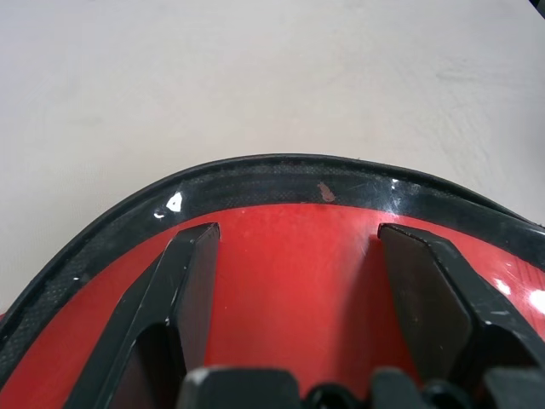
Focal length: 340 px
Is the spot at 124,312 more than 100 millimetres from where the picture was taken?
No
Which of these two is further from the camera: the spot at 188,275, the spot at 321,209?
The spot at 321,209
If you stretched a string from the spot at 124,312 straight to the spot at 357,244, how long would it be in mm? No need to be exact. Write numbers in words.
Seventy-five millimetres
Say which is nearer to the lens: the spot at 160,205 or the spot at 283,104.
The spot at 160,205
Can you see whether the spot at 439,139 or the spot at 357,244 is farther from the camera?
The spot at 439,139
need distance the spot at 160,205 to the spot at 321,209
In mm, please. No need to be exact. Write numbers in words.
Fifty-six millimetres
Give an estimate of the distance between the spot at 283,104 and the spot at 439,139. In mm, please. No need to be exact. Write numbers in words.
Eighty-three millimetres
